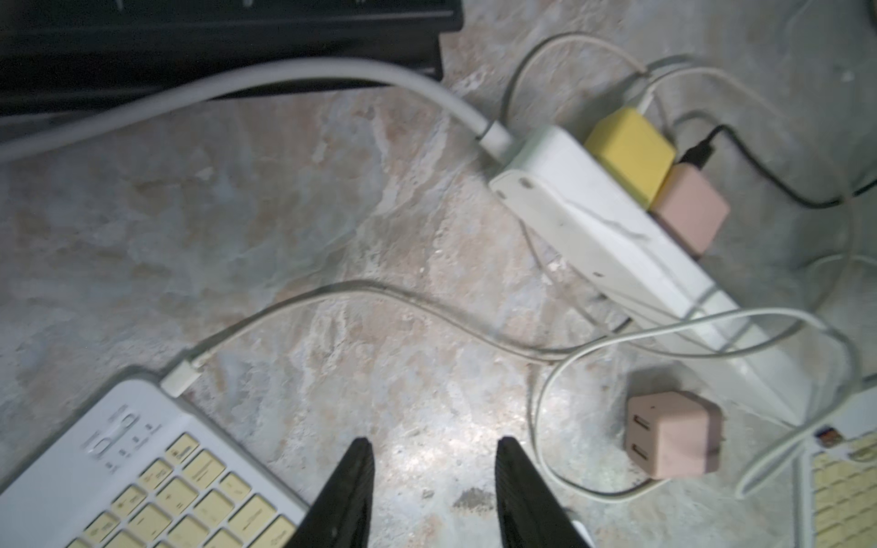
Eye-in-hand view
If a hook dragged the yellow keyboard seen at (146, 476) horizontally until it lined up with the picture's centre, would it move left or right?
right
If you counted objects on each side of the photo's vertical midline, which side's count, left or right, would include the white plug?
left
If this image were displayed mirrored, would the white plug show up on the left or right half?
right
